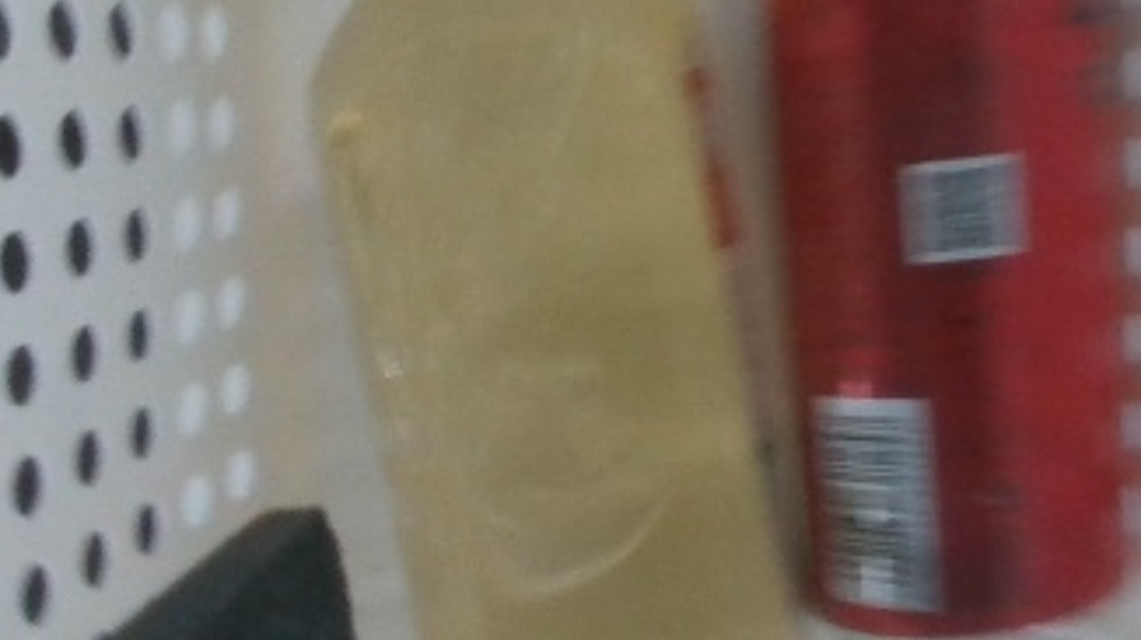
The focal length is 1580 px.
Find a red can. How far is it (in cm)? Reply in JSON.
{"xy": [946, 152], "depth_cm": 23.0}
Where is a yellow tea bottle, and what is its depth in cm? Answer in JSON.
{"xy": [554, 347], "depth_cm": 22.1}
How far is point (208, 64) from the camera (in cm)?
26.3
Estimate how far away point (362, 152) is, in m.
0.223
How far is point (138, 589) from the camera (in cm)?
23.5
